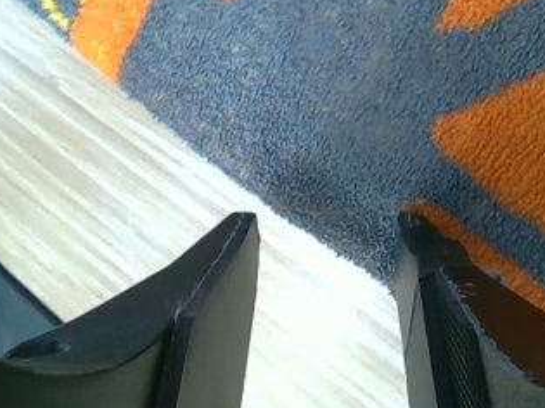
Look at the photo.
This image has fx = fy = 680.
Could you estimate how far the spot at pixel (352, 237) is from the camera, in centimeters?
approx. 15.4 centimeters
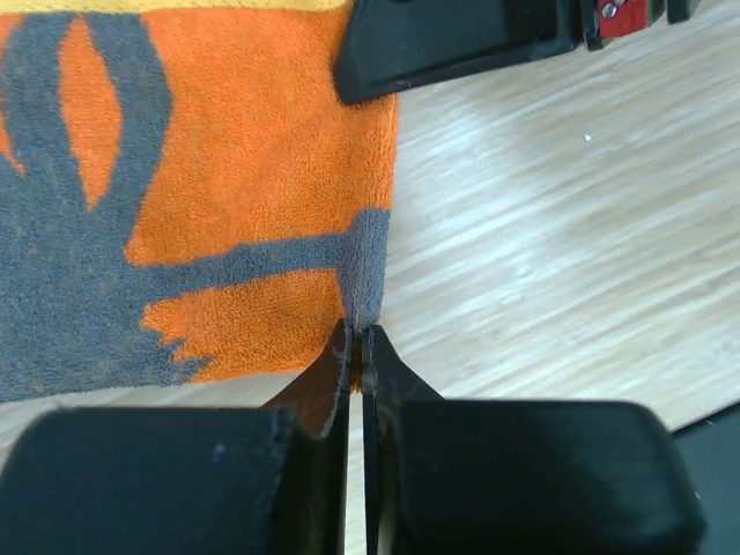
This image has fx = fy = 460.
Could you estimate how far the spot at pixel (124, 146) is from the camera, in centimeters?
approx. 14.5 centimeters
